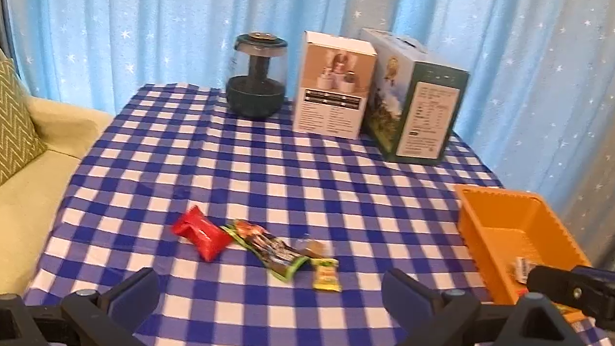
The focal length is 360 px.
Question: Along the horizontal axis of the image, is the red candy left or right of the white box at (336, 66)?
Answer: Left

Question: Quick check: is the white box at (336, 66) more than 9 centimeters wide? True or false?
Answer: True

Question: If the robot picked up the white box at (336, 66) and set it down at the red candy, would the object move farther from the camera or closer to the camera?
Answer: Closer

Question: To place the white box at (336, 66) at the red candy, would a person move it down or up in the picture?
Answer: Down

